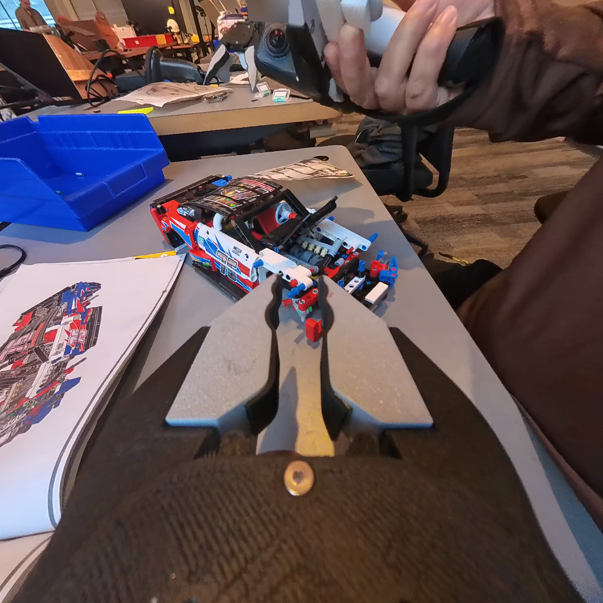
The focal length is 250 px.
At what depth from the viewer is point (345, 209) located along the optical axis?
361 mm

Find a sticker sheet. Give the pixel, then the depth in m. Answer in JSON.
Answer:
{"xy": [306, 169], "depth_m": 0.423}

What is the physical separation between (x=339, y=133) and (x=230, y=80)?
2133mm

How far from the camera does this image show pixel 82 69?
1964mm

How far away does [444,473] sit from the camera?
2.13 inches

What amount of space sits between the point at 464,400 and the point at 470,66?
0.753 feet

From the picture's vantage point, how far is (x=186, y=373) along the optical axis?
7.6cm

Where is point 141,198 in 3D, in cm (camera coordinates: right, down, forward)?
(-27.7, -17.9, 43.7)

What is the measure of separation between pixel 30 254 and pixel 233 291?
31.1 centimetres

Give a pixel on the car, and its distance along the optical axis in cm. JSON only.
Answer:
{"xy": [227, 256], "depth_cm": 23.9}

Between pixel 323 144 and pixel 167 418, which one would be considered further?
pixel 323 144

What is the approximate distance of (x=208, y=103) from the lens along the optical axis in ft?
1.803

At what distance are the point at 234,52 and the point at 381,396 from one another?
867mm

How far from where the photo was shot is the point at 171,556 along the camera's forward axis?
0.133ft

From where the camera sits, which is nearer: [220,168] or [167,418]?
[167,418]

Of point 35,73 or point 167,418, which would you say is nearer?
point 167,418

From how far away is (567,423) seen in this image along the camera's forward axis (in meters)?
0.137

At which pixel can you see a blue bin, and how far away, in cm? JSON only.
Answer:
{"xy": [75, 169], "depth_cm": 52.8}

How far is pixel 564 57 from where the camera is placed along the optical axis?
0.628ft

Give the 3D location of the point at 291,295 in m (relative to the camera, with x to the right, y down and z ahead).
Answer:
(-0.007, -0.005, 0.187)

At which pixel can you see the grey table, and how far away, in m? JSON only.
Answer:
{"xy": [437, 333], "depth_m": 0.210}
